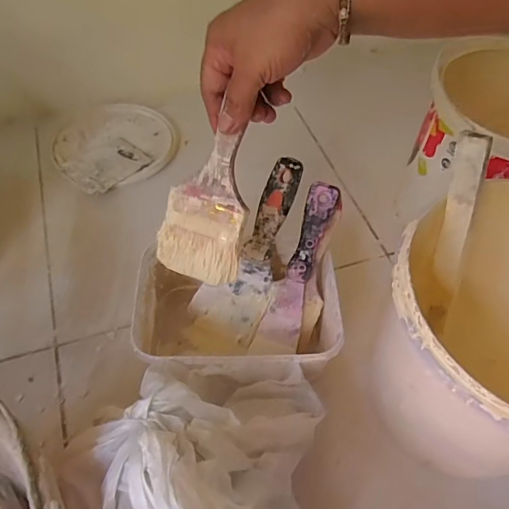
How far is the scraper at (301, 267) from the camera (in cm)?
45.2
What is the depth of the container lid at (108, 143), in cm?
67.8
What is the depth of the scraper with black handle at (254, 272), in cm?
47.1
